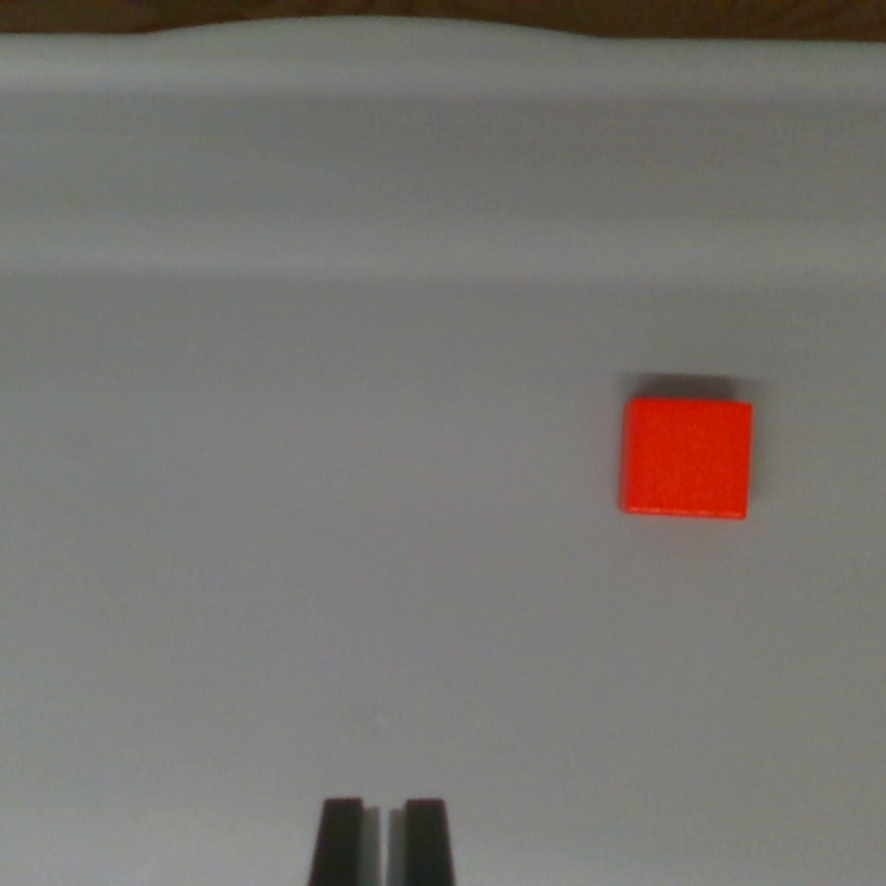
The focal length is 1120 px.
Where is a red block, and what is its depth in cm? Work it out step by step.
Pixel: (685, 447)
Edges: (625, 454), (750, 461)
Span in pixels = sqrt((750 - 625)^2 + (461 - 454)^2) = 125 px
Physical span: about 4.6 cm
Distance = focal length * physical span / span in pixels = 1120 * 4.6 / 125 = 41.2 cm
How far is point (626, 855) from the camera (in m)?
0.437
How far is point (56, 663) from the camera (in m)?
0.451
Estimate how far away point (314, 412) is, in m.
0.452
